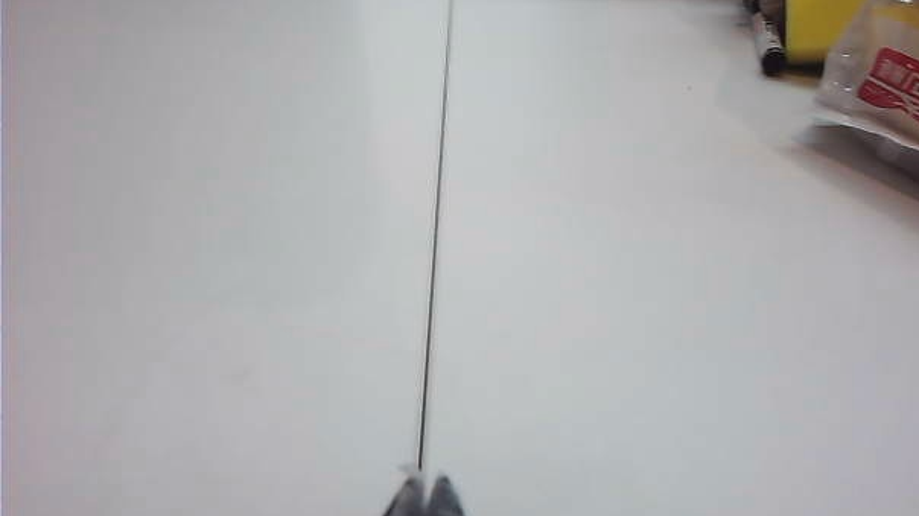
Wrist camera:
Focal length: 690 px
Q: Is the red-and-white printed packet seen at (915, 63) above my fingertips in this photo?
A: Yes.
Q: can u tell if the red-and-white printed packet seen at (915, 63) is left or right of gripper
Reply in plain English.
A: My answer: right.
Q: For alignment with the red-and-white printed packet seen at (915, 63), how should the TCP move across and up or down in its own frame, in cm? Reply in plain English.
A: You'd move 21.3 centimeters right and 3.6 centimeters down.
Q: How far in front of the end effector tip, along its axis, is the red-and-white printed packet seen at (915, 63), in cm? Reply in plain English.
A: Around 27.8 centimeters to go.
